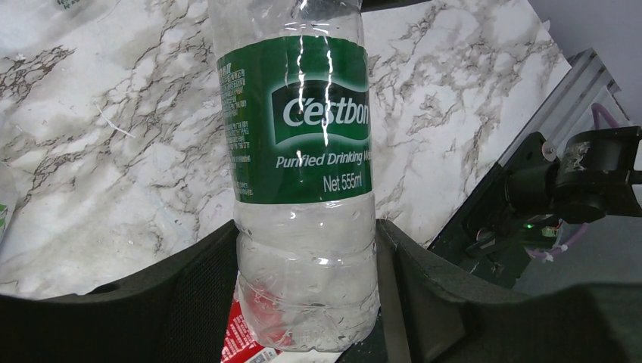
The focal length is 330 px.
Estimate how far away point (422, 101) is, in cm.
40.9
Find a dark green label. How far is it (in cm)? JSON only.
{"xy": [293, 79], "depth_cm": 10.7}
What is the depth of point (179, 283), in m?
0.083
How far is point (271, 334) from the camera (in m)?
0.122
